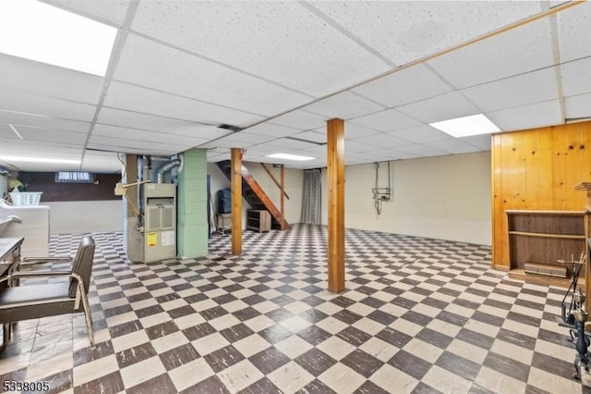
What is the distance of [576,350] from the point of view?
1.92 metres

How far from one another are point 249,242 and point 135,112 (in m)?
4.49

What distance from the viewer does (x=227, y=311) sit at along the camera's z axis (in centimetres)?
283

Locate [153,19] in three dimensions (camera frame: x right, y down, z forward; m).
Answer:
(-0.73, -0.91, 1.34)

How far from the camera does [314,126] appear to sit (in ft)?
11.7

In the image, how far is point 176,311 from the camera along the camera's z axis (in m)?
2.85

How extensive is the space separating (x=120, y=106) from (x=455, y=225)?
728 cm

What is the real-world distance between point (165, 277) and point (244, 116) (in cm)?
273

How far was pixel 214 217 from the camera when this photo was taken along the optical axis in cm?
840

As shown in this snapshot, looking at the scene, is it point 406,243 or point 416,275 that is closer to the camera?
point 416,275

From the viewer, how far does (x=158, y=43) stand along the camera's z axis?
155 cm

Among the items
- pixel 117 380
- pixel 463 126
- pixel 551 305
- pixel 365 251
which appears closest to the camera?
pixel 117 380

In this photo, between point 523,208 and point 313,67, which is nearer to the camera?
point 313,67

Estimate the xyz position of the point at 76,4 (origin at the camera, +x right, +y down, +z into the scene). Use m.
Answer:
(-1.02, -0.90, 1.22)

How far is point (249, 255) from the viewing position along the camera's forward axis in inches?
210

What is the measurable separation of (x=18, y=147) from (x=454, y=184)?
9.19m

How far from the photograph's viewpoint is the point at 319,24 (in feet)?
4.58

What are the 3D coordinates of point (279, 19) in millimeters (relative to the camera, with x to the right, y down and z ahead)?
(-83, -913, 1350)

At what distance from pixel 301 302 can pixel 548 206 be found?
3.81 m

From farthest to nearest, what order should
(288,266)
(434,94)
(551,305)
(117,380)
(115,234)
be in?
1. (115,234)
2. (288,266)
3. (551,305)
4. (434,94)
5. (117,380)

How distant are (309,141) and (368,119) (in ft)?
5.23

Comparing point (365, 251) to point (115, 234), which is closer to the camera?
point (365, 251)

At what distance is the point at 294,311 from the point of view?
281 centimetres
